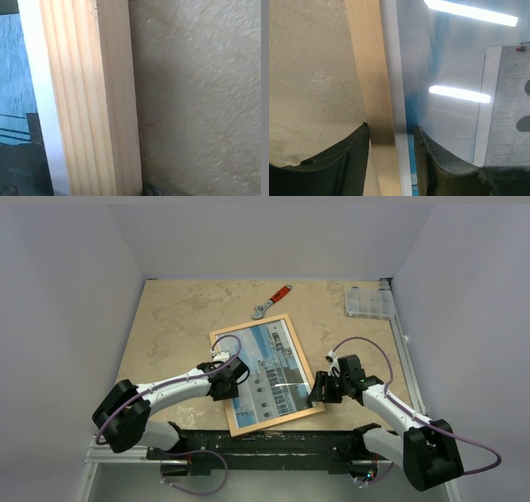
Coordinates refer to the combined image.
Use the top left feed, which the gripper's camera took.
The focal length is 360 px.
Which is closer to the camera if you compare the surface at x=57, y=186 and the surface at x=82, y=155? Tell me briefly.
The surface at x=82, y=155 is nearer.
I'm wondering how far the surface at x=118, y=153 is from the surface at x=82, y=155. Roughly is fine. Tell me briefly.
Roughly 14 millimeters in a straight line.
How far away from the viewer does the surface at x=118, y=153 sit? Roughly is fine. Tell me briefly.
About 127 millimeters.
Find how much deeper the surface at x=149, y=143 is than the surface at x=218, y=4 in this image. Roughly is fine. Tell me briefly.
It's 25 millimeters farther away.
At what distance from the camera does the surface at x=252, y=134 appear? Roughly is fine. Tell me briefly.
It's 125 millimeters away.
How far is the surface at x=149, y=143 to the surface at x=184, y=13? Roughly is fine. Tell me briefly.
50 millimeters
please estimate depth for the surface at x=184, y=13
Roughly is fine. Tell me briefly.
Its depth is about 121 millimeters.
